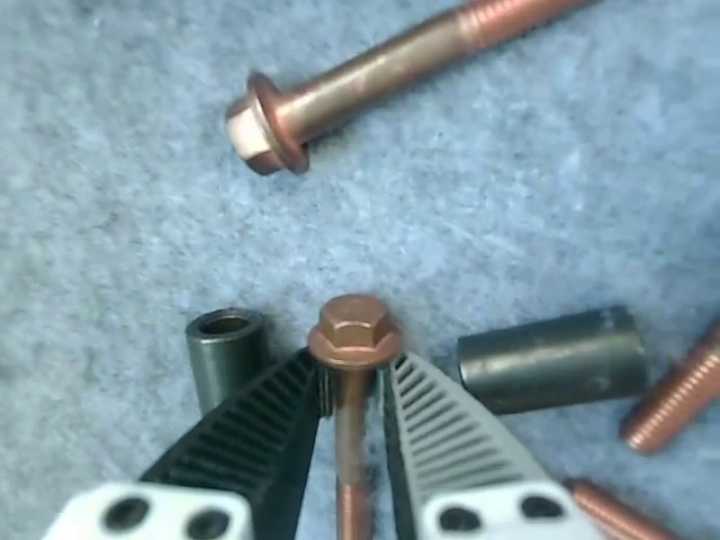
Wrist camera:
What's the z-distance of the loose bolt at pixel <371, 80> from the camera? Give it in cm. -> The depth is 8.8cm.
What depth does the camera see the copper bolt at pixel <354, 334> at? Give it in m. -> Looks like 0.104m.
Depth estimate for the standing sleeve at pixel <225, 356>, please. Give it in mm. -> 109mm or so.
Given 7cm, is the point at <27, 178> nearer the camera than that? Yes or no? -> no
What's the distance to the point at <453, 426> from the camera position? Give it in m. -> Looks like 0.091m.
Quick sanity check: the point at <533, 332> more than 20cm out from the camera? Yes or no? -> no
